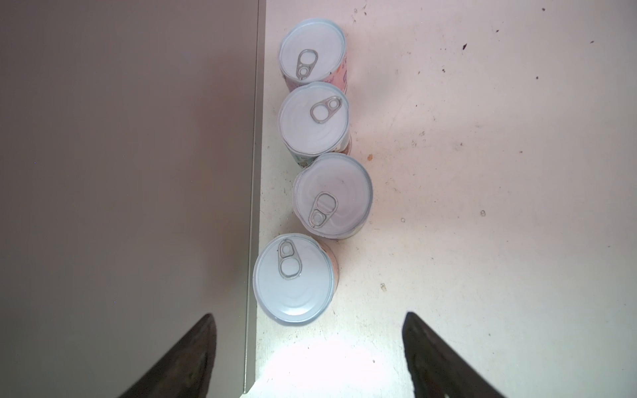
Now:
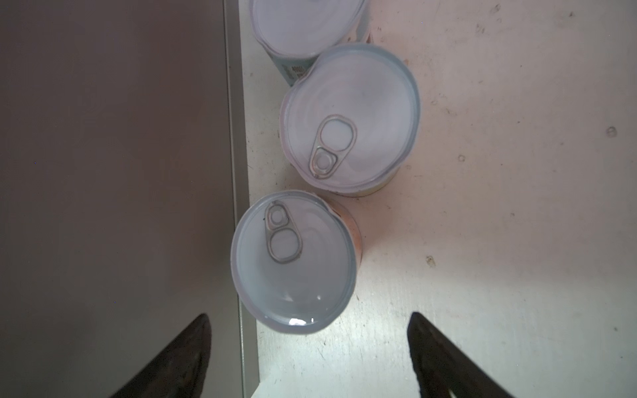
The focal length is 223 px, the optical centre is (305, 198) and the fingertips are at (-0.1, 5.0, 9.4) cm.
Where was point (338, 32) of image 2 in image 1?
[330, 144]
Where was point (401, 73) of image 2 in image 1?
[364, 172]
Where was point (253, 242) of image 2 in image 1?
[269, 264]
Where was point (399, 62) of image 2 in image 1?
[363, 165]
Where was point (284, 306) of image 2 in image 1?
[287, 308]
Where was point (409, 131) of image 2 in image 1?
[367, 205]
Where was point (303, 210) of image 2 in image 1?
[303, 246]
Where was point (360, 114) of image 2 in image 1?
[340, 193]
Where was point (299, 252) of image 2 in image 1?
[299, 272]
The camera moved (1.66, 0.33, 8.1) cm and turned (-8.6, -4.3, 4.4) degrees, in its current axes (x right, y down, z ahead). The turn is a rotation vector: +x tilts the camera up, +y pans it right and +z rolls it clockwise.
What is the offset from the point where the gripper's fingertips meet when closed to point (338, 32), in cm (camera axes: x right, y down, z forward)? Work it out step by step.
Same point in image 1: (330, 144)
Lens distortion: small
Without the rotation = (330, 144) rotated by (8.6, 4.3, -4.4) degrees = (343, 104)
Parallax in y = 104 - 32 = 72 px
Pixels from centre = 104 - 198 = -94 px
Depth = (focal length · move down - pixels from centre · move ahead) / parallax = (223 · 0.33 - (-94) · 8.1) / 72 = (73.59 - (-761.4)) / 72 = 834.99 / 72 = 11.6 cm
Right of the camera ≈ 1.7 cm
Down from the camera ≈ -8.1 cm
From the fingertips = (right, down, depth) - fingertips = (1.7, -8.1, 11.6) - (-0.1, 5.0, 9.4) = (1.8, -13.1, 2.2) cm
Is that point where the fingertips would close? no
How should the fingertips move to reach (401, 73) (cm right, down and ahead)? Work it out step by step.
Same point in image 1: (364, 172)
Lens distortion: small, but non-square pixels can throw off triangulation
Depth ≈ 11.2 cm
Right of the camera ≈ 4.9 cm
Down from the camera ≈ -5.9 cm
From the fingertips = (right, down, depth) - fingertips = (4.9, -5.9, 11.2) - (-0.1, 5.0, 9.4) = (5.0, -10.9, 1.8) cm
Is that point where the fingertips would close? no
